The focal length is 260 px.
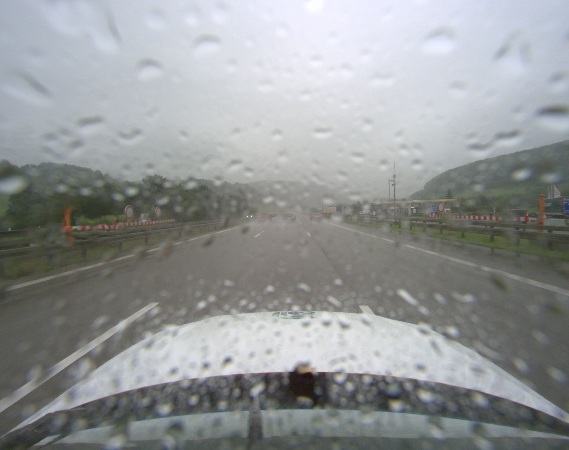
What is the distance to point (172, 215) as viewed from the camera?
63.6ft

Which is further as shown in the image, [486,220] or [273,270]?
[486,220]

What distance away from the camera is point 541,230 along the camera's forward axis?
34.1 feet

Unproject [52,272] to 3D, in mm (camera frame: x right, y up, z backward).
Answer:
(-6463, -1278, -7579)

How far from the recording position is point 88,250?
1186 cm

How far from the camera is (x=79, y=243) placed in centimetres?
1139

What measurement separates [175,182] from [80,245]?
213 feet

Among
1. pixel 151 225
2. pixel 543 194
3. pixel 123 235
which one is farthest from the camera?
pixel 151 225

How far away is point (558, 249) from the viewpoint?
9657mm

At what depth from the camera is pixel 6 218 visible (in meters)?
63.2

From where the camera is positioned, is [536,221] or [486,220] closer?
[536,221]

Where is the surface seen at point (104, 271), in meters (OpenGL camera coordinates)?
(-7.89, -1.97, -11.90)

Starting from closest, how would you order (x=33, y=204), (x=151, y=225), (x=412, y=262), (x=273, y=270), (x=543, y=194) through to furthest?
(x=273, y=270), (x=412, y=262), (x=543, y=194), (x=151, y=225), (x=33, y=204)

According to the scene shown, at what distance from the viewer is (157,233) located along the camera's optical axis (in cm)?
1460

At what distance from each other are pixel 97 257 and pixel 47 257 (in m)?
1.79

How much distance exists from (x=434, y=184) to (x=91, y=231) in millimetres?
52620

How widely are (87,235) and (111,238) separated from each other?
8.65ft

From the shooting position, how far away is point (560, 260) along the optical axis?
25.7 ft

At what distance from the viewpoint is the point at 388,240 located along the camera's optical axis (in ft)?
45.0

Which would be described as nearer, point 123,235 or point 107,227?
point 107,227

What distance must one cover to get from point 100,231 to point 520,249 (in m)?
17.1

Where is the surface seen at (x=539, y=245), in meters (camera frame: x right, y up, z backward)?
(10.11, -0.78, -10.36)

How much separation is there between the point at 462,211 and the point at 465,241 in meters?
4.04
